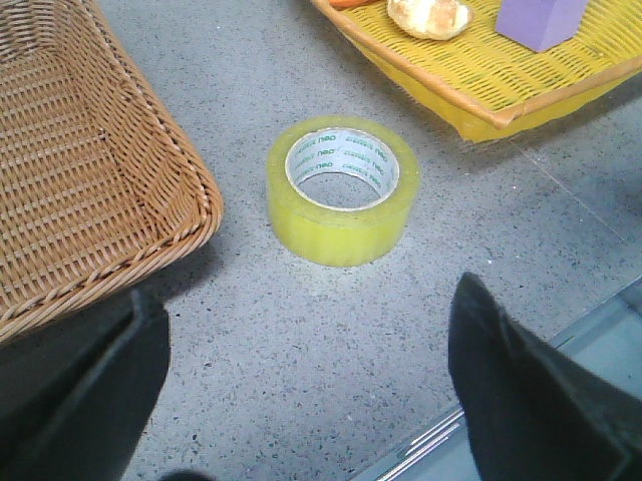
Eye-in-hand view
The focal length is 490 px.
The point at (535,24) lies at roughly 0.495m from the camera.
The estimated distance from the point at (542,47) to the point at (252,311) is 0.400m.
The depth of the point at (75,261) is 0.330m.
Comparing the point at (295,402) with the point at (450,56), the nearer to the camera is the point at (295,402).
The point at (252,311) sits 0.330m from the camera.
